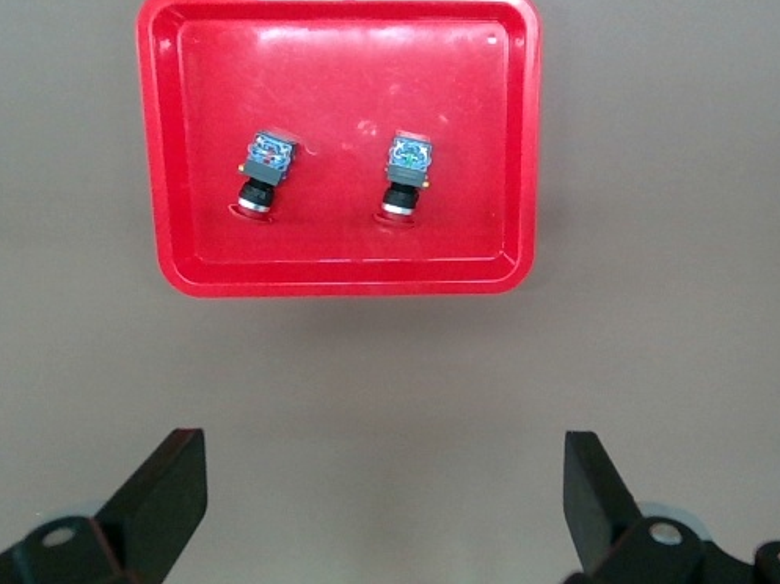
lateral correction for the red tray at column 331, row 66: left
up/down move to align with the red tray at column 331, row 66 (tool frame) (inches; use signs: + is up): 6.2
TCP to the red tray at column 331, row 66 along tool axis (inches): 14.9
